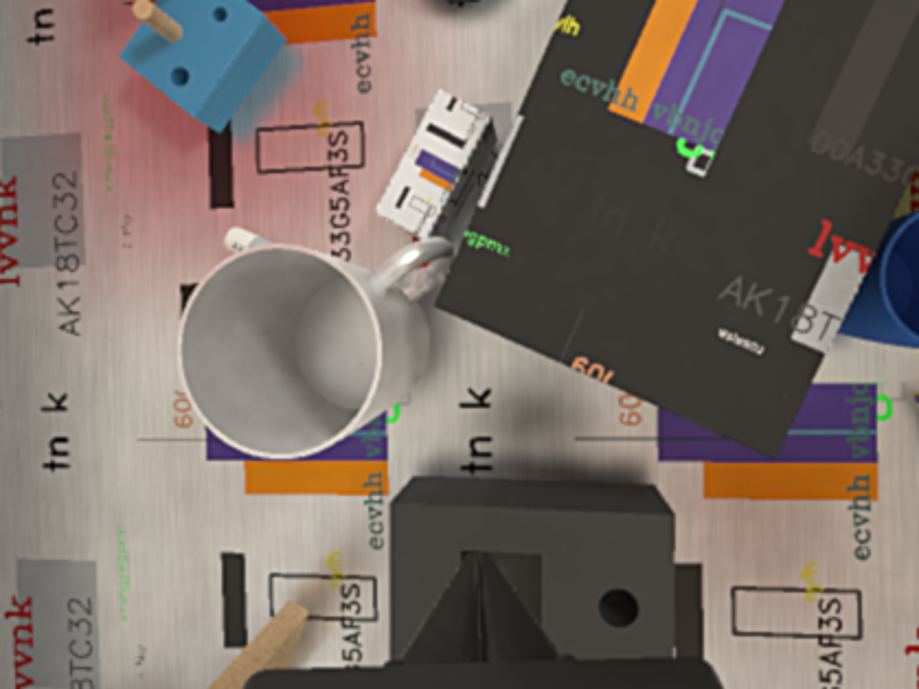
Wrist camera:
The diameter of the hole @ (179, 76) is 1.1 centimetres.
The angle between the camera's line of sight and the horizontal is 81 degrees.
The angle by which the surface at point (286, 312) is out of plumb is 3 degrees.
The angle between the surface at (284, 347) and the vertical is 3 degrees.
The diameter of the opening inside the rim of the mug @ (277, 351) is 8.1 centimetres.
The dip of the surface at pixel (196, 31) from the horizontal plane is 0 degrees.
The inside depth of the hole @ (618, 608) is 2.5 centimetres.
